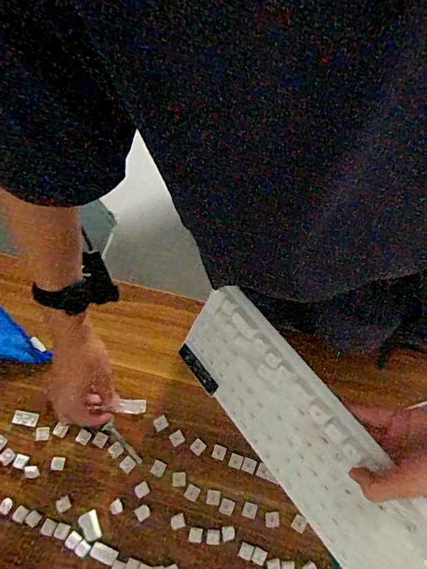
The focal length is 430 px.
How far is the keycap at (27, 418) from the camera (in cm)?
65.2
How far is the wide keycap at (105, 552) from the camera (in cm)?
59.3
